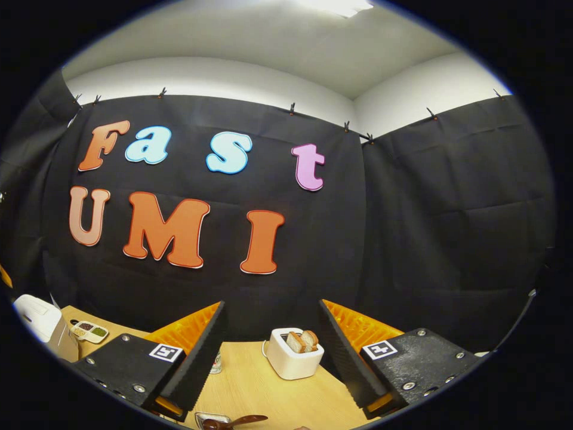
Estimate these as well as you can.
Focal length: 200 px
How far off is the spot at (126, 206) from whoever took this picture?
Around 60.6 cm.
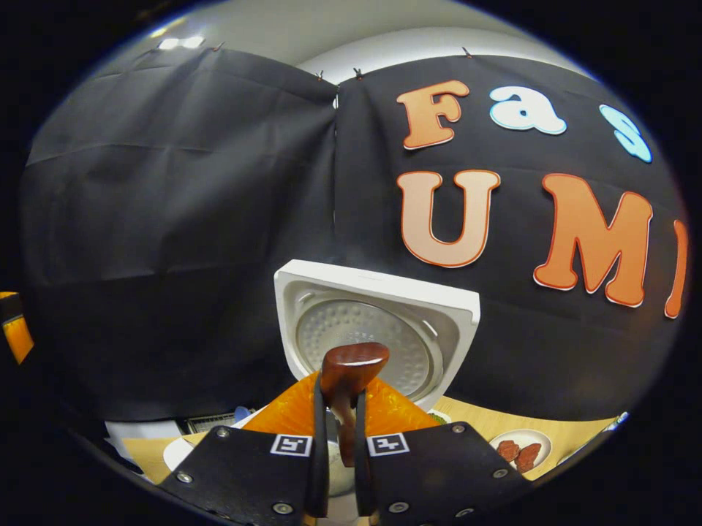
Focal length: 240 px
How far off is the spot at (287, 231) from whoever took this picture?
Around 75.1 cm.
